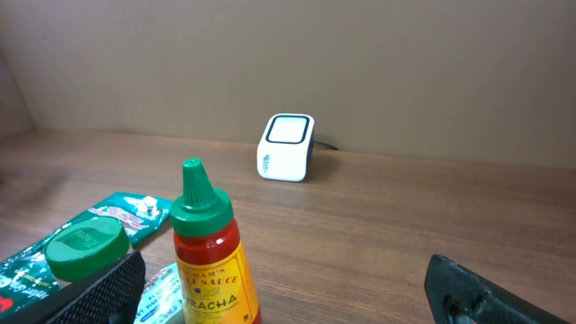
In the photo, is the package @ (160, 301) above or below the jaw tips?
below
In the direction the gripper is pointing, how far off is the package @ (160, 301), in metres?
~0.112 m
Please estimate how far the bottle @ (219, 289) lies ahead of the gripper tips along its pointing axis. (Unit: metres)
~0.071 m
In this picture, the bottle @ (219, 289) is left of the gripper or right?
left
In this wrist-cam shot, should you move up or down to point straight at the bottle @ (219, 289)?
down
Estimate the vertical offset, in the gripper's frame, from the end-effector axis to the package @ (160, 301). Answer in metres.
0.152 m down
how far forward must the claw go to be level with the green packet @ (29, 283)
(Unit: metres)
~0.157 m
